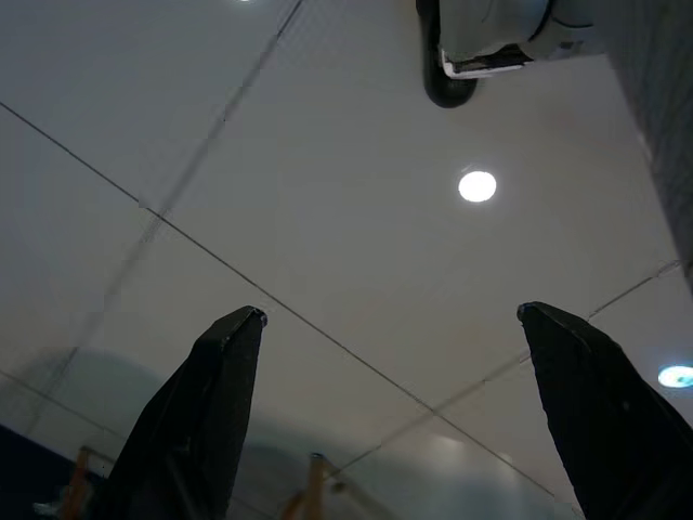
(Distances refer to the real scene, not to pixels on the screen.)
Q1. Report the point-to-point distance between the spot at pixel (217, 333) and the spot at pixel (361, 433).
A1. ~88.5 cm

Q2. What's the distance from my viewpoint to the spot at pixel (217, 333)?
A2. ~9.0 cm

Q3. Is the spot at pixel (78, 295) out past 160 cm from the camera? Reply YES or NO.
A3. NO

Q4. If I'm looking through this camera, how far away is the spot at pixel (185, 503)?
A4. ~6.8 cm

